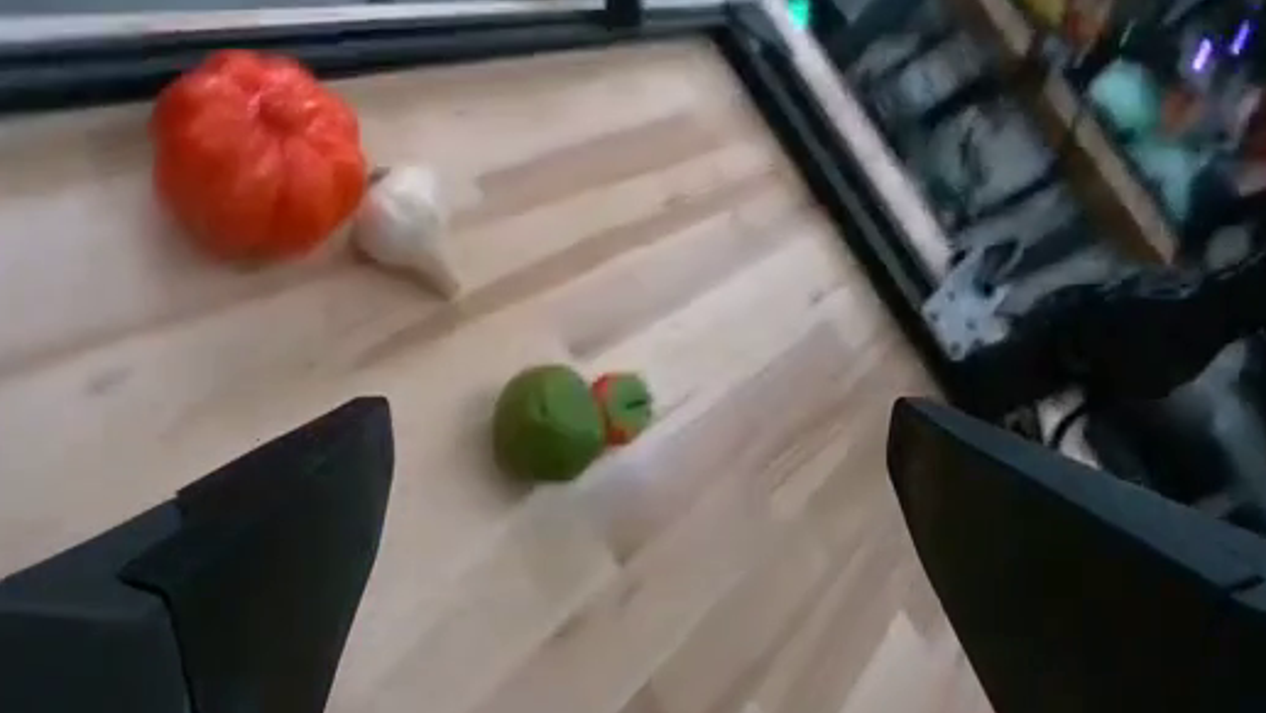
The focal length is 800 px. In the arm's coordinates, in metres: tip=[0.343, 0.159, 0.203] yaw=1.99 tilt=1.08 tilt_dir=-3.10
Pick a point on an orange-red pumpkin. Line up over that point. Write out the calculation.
Orange-red pumpkin: at (258, 153)
Going straight down, the gripper lands at: (227, 675)
Error right in the picture ≈ -0.045 m (as if seen from straight overhead; perspective puts the point's pixel right of the landing spot)
Error up in the picture ≈ 0.160 m
Picture right, in the arm's axes = (cos(yaw), sin(yaw)) = (cos(1.99), sin(1.99)) = (-0.407, 0.913)
Picture up, in the arm's axes = (-sin(yaw), cos(yaw)) = (-0.913, -0.407)
Move = error right · picture right + error up · picture up = -0.045 · (-0.407, 0.913) + 0.160 · (-0.913, -0.407) = (-0.128, -0.106) m
New position = tip + move = (0.343, 0.159) + (-0.128, -0.106) = (0.215, 0.053) m
Length of the move = √((-0.128)² + (-0.106)²) = 0.166 m
Lined up before the move (within 0.02 m)? 0.166 ≥ 0.02, so no
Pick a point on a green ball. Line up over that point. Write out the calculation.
Green ball: at (547, 422)
Going straight down, the gripper lands at: (227, 675)
Error right in the picture ≈ 0.093 m
Error up in the picture ≈ 0.101 m
Picture right, in the arm's axes = (cos(yaw), sin(yaw)) = (cos(1.99), sin(1.99)) = (-0.407, 0.913)
Picture up, in the arm's axes = (-sin(yaw), cos(yaw)) = (-0.913, -0.407)
Move = error right · picture right + error up · picture up = 0.093 · (-0.407, 0.913) + 0.101 · (-0.913, -0.407) = (-0.130, 0.044) m
New position = tip + move = (0.343, 0.159) + (-0.130, 0.044) = (0.213, 0.203) m
Length of the move = √((-0.130)² + 0.044²) = 0.137 m
Lined up before the move (within 0.02 m)? 0.137 ≥ 0.02, so no
